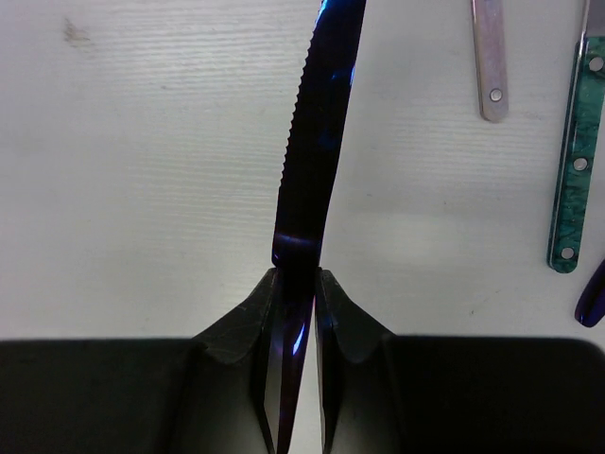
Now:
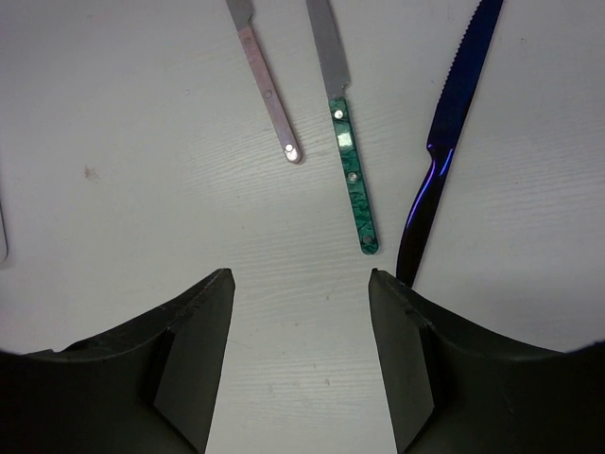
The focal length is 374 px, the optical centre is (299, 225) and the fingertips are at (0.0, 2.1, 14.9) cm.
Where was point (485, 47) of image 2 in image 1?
out of view
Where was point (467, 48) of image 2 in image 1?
out of view
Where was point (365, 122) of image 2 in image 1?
out of view
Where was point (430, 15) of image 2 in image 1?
out of view
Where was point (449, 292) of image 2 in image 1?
out of view
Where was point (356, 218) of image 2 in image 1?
[562, 224]
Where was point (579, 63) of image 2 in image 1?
out of view
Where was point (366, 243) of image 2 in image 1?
[564, 258]
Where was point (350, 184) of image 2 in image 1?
[571, 174]
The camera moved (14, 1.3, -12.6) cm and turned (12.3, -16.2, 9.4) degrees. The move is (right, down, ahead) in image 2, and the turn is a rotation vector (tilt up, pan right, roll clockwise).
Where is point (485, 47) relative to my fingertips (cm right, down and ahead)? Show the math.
Same point in image 1: out of view, so can't triangulate
Estimated depth ≈ 23.3 cm
Right of the camera ≈ 11.8 cm
Down from the camera ≈ -11.2 cm
Offset = (right, down, depth) - fingertips = (11.8, -11.2, 23.3) - (0.0, 2.1, 14.9) = (11.8, -13.3, 8.4) cm
If I closed now, would that point be between the fingertips? no
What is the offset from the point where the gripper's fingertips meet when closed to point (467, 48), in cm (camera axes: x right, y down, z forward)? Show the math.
Same point in image 1: out of view, so can't triangulate
Estimated depth ≈ 23.8 cm
Right of the camera ≈ 10.9 cm
Down from the camera ≈ -11.4 cm
Offset = (right, down, depth) - fingertips = (10.9, -11.4, 23.8) - (0.0, 2.1, 14.9) = (10.9, -13.5, 8.9) cm
If I closed now, would that point be between the fingertips? no
